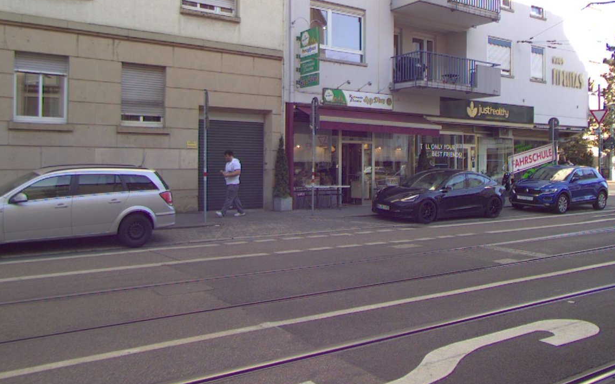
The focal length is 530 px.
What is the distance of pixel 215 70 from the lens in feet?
49.8

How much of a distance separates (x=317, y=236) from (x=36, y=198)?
528 centimetres

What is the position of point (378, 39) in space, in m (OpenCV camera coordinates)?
(2.50, -5.22, 18.63)

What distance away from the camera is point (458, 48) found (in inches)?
841

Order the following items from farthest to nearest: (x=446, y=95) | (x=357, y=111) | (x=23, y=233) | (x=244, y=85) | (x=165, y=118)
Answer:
(x=446, y=95) → (x=357, y=111) → (x=244, y=85) → (x=165, y=118) → (x=23, y=233)

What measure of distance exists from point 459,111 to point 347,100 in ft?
18.7

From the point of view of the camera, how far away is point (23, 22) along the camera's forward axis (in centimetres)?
1240

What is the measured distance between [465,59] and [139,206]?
15.5 m

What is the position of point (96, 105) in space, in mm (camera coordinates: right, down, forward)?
(-5380, -2122, 13458)

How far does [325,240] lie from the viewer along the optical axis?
10.5 meters

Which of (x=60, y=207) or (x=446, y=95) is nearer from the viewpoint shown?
(x=60, y=207)

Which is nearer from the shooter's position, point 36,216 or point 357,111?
point 36,216

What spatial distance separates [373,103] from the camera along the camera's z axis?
18.6 metres

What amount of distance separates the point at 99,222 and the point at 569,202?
17.0 meters

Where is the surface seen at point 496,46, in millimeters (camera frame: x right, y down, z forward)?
(8052, -5966, 22373)

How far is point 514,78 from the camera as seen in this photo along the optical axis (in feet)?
75.5

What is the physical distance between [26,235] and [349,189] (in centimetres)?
1250

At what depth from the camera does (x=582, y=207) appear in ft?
59.6

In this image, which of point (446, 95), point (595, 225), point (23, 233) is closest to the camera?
point (23, 233)

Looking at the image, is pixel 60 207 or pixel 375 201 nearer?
pixel 60 207

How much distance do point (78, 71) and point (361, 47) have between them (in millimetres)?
9385

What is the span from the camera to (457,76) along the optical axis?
845 inches

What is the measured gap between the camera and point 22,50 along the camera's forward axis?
1261cm
